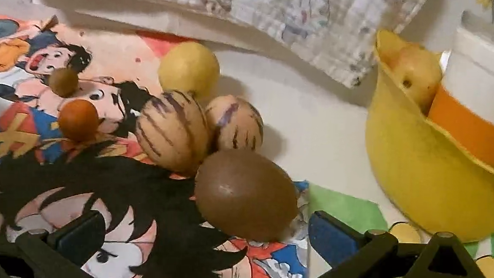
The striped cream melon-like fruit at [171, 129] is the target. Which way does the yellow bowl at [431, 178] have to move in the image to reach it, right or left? left
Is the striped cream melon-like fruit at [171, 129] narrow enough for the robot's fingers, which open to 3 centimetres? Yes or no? no
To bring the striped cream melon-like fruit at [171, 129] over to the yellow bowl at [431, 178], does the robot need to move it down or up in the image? down
